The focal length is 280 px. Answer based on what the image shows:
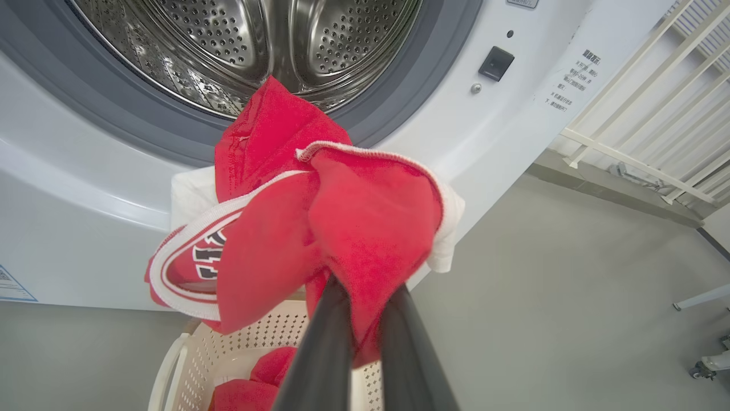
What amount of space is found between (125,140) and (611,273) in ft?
4.86

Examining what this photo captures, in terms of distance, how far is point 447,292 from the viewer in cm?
69.3

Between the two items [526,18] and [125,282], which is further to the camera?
[125,282]

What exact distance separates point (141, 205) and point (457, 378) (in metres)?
0.59

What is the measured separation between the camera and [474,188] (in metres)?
0.31

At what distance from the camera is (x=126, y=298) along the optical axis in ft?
1.24

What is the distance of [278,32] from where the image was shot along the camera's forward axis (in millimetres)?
490

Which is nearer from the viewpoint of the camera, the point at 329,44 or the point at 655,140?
the point at 329,44

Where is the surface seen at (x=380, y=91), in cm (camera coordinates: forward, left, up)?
(24.6, -1.2, 11.5)

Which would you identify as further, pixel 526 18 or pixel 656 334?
pixel 656 334

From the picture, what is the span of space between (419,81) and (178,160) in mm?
226

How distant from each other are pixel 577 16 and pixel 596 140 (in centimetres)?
171.6

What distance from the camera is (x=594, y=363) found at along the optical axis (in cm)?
71.8

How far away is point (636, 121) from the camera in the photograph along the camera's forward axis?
1.43 metres

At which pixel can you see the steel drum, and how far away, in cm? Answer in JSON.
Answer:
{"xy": [257, 39], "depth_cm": 49.4}

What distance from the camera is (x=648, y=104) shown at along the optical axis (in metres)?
1.36

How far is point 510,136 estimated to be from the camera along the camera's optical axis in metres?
0.26

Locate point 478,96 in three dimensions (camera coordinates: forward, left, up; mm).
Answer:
(246, -100, 111)
